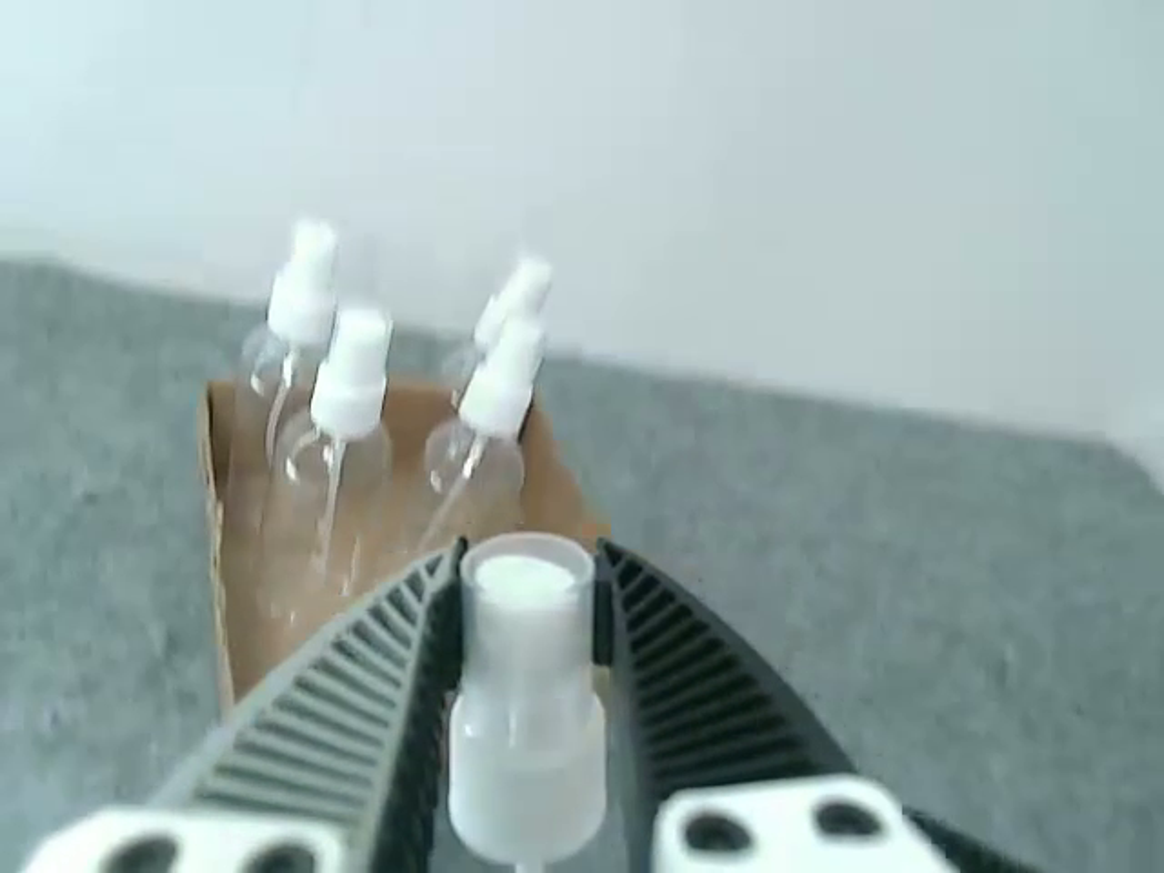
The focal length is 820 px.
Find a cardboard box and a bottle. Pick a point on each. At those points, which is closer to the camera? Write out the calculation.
Cardboard box: at (555, 508), depth ≈ 41.5 cm
Bottle: at (333, 450), depth ≈ 29.1 cm
Depths: 29.1 < 41.5
Answer: bottle
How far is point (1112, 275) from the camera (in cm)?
63.1
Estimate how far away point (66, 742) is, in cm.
28.7
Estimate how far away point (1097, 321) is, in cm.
66.0
